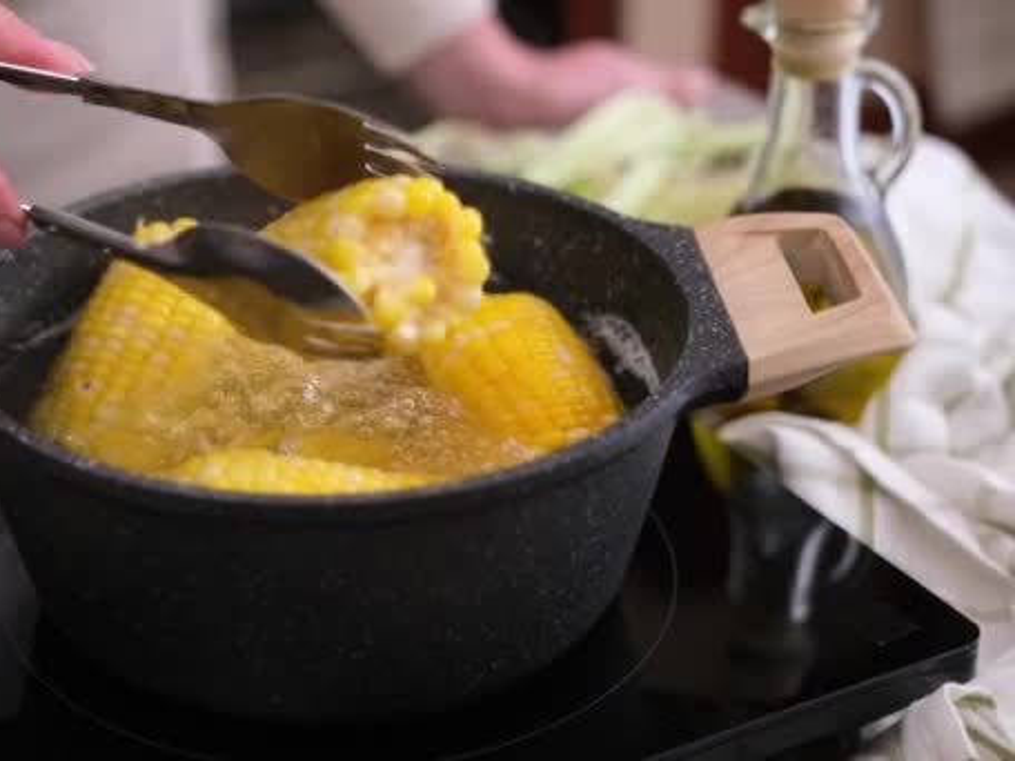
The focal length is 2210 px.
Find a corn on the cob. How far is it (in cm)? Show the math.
Pixel: (286, 475)
Edge pixels: (168, 470), (428, 481)
Apparent span = sqrt((428 - 168)^2 + (481 - 470)^2) = 260 px
Real span: about 7.9 cm
Distance from the camera = focal length * real span / apparent span = 2210 * 7.9 / 260 = 67.2 cm
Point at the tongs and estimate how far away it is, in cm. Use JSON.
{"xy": [248, 127], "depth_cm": 75.4}
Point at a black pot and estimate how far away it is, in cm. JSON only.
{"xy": [321, 555], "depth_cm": 64.2}
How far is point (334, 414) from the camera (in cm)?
74.2
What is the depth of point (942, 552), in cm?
79.2
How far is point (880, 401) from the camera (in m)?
0.853
